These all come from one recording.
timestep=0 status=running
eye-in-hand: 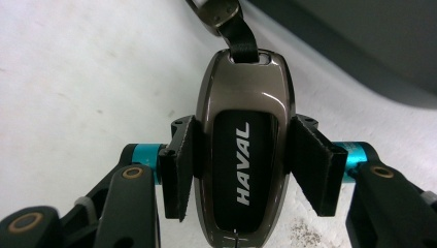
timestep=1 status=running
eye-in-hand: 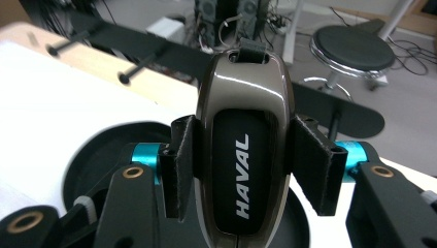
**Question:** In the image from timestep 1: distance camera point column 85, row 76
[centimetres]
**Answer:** 41.7 cm.

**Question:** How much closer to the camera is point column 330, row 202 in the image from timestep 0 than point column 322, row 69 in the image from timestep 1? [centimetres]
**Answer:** 147.5 cm.

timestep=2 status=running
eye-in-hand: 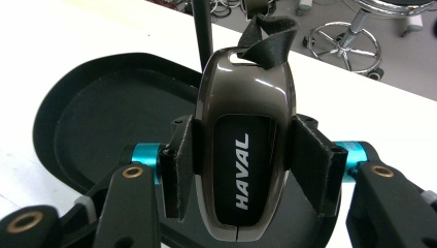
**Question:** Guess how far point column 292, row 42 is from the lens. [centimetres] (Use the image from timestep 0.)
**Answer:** 12.7 cm.

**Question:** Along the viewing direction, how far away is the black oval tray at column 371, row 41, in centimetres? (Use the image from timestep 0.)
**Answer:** 12.3 cm.

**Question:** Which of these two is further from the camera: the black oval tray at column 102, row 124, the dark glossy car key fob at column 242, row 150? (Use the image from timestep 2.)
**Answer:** The black oval tray.

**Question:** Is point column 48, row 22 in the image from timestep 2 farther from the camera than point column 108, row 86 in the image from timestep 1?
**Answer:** No.

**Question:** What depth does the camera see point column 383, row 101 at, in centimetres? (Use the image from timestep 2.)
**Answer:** 28.8 cm.

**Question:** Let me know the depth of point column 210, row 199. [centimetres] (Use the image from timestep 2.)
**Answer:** 9.4 cm.

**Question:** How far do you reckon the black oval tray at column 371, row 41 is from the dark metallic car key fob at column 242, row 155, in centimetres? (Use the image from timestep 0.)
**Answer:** 10.4 cm.

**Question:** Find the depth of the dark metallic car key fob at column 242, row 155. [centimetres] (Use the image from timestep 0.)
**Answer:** 8.1 cm.

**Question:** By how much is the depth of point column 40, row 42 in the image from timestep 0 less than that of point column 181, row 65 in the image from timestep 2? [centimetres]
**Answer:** 12.0 cm.

